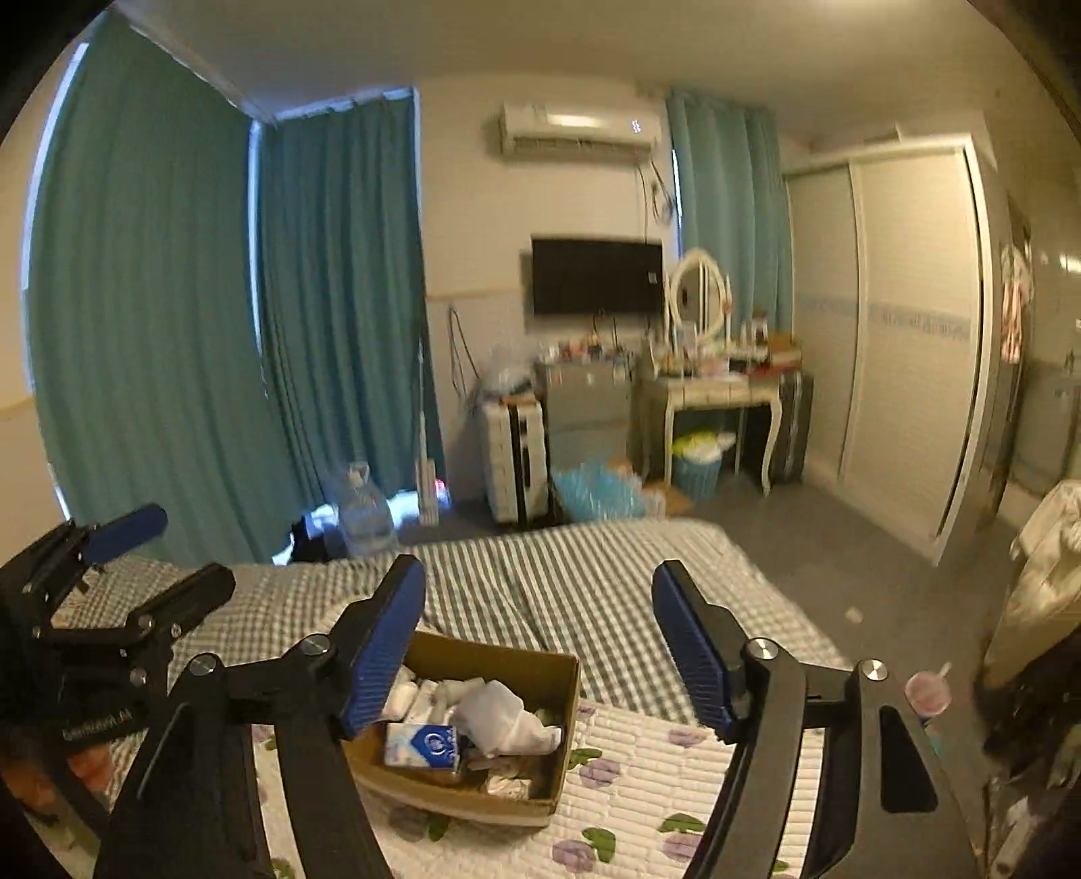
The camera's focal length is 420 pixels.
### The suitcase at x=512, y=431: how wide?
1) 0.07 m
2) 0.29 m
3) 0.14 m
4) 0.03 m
2) 0.29 m

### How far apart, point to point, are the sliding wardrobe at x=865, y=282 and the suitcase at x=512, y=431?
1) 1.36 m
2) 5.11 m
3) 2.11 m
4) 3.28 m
3) 2.11 m

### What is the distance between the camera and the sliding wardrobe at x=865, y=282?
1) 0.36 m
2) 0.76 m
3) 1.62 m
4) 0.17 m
3) 1.62 m

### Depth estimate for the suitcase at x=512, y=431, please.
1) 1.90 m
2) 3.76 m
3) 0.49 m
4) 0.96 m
1) 1.90 m

